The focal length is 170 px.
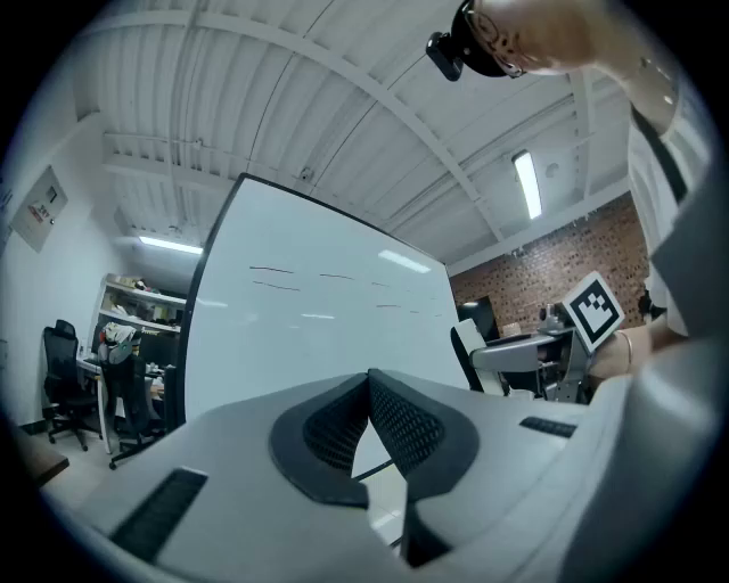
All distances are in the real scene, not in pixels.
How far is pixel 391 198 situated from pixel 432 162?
60.9 cm

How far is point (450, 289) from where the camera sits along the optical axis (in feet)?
3.341

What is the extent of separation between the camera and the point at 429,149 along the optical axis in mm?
1311

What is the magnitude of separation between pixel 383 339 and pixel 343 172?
5.566 feet

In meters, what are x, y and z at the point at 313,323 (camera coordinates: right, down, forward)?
(-0.131, 0.085, 0.426)

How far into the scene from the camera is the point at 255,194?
438mm

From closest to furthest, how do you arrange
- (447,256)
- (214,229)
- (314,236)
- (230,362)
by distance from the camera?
(230,362)
(214,229)
(314,236)
(447,256)

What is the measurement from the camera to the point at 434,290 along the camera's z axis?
87.5 centimetres

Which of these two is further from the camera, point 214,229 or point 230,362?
point 214,229

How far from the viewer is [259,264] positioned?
38.8 centimetres

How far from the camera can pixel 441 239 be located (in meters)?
2.565

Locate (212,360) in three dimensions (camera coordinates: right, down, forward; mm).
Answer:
(-303, 139, 261)

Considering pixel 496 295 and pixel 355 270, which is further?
pixel 496 295

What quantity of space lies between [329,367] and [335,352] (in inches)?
1.63

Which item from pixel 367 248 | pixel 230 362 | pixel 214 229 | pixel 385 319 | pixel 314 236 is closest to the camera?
pixel 230 362

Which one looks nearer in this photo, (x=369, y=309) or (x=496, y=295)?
(x=369, y=309)

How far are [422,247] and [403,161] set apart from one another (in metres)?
1.564

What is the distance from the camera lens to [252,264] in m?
0.377

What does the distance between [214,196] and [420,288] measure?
7.257 feet

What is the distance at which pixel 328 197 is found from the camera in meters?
1.811

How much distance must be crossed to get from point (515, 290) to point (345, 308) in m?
2.893

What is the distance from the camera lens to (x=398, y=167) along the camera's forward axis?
4.919 ft

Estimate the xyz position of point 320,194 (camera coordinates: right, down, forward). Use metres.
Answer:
(-0.499, -1.092, 1.756)
